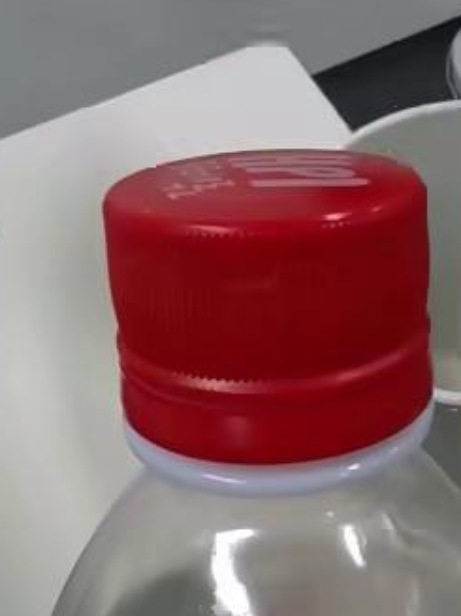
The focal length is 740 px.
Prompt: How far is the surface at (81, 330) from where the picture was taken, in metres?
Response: 0.701

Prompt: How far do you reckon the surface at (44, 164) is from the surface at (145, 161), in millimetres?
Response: 117

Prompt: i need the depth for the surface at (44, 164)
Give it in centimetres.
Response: 86.0

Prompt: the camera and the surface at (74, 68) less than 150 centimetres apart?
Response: no

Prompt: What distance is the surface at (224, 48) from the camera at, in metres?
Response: 1.955

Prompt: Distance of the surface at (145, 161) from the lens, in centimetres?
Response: 83.1

